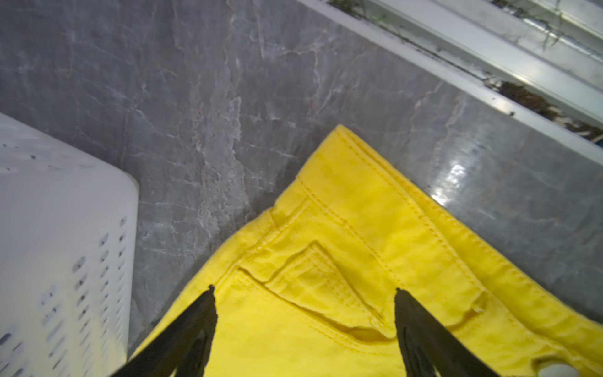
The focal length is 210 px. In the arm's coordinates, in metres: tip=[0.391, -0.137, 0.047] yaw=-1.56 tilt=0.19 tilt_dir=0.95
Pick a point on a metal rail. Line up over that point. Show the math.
Metal rail: at (456, 65)
Spot straight below the gripper: (310, 264)
Gap right in the picture ~ 0.059 m
Gap up in the picture ~ 0.094 m
Picture right, in the arm's axes = (cos(yaw), sin(yaw)) = (cos(-1.56), sin(-1.56)) = (0.011, -1.000)
Picture up, in the arm's axes = (-sin(yaw), cos(yaw)) = (1.000, 0.011)
Move = gap right * picture right + gap up * picture up = 0.059 * (0.011, -1.000) + 0.094 * (1.000, 0.011) = (0.095, -0.058) m
Goal = tip + move = (0.391, -0.137) + (0.095, -0.058) = (0.486, -0.195) m
Length of the move = sqrt(0.095**2 + (-0.058)**2) = 0.111 m
Already lined up (within 0.02 m)? 0.111 >= 0.02, so no
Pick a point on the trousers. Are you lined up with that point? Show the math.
Trousers: at (326, 326)
Spot straight below the gripper: (310, 264)
Gap right in the picture ~ 0.010 m
Gap up in the picture ~ -0.047 m
Picture right, in the arm's axes = (cos(yaw), sin(yaw)) = (cos(-1.56), sin(-1.56)) = (0.011, -1.000)
Picture up, in the arm's axes = (-sin(yaw), cos(yaw)) = (1.000, 0.011)
Move = gap right * picture right + gap up * picture up = 0.010 * (0.011, -1.000) + (-0.047) * (1.000, 0.011) = (-0.047, -0.011) m
Goal = tip + move = (0.391, -0.137) + (-0.047, -0.011) = (0.344, -0.148) m
Length of the move = sqrt((-0.047)**2 + (-0.011)**2) = 0.048 m
Lined up (within 0.02 m)? 0.048 >= 0.02, so no
